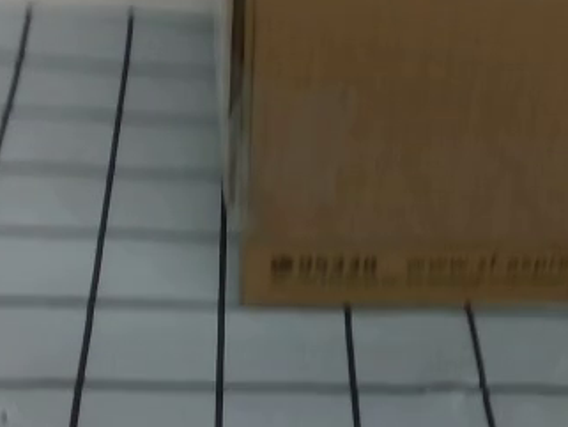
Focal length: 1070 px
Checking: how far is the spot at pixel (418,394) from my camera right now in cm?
38.9

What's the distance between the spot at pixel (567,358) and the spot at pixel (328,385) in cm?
9.4

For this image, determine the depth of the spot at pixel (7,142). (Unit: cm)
49.2

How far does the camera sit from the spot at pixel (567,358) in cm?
40.3

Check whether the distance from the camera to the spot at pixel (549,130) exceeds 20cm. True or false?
true

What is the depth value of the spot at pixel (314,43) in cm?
33.0

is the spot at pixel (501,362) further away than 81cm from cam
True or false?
false

